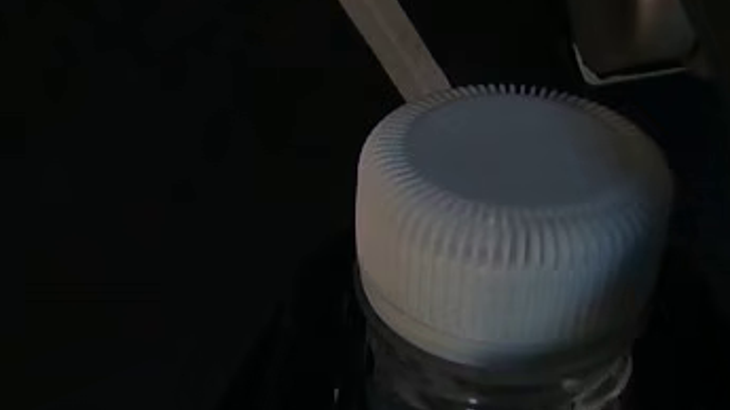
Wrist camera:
### Checking: how far is the white ribbed cap at (513, 206) from my camera right now?
That's 70 millimetres.

### the white ribbed cap at (513, 206), width
I'd say 27 millimetres.

